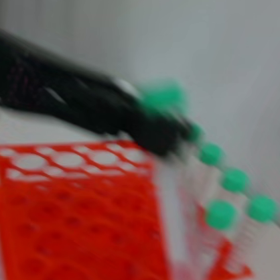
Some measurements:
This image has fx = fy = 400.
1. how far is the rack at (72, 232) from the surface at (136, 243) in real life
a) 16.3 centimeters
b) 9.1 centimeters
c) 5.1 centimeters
c)
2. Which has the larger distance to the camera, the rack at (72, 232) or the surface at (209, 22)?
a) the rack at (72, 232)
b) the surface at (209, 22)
b)
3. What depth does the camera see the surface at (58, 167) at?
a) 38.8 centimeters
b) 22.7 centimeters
a)
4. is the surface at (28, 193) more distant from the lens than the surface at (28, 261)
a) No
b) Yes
b)
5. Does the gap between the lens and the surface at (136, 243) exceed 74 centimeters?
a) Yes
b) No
b)
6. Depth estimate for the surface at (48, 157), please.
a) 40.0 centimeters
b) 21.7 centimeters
a)
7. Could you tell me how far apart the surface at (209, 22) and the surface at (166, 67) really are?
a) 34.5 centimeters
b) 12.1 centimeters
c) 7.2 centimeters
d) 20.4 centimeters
b)
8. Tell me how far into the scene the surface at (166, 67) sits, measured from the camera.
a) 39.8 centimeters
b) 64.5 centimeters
b)
